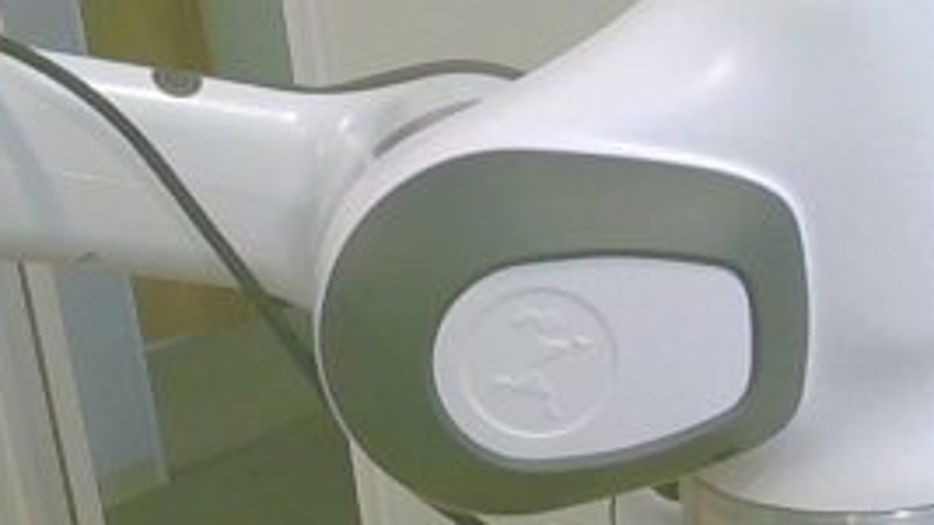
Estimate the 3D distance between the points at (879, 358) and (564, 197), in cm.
8.5
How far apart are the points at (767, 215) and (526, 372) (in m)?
0.061
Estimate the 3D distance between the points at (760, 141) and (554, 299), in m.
0.059
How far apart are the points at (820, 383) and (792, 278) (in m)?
0.031
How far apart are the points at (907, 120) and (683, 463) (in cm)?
8.9
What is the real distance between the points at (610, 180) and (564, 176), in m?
0.010
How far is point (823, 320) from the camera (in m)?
0.309
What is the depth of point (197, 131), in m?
0.394
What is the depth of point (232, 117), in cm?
39.7
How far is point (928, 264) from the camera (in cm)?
30.4
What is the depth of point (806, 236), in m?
0.303
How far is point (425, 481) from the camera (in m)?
0.311
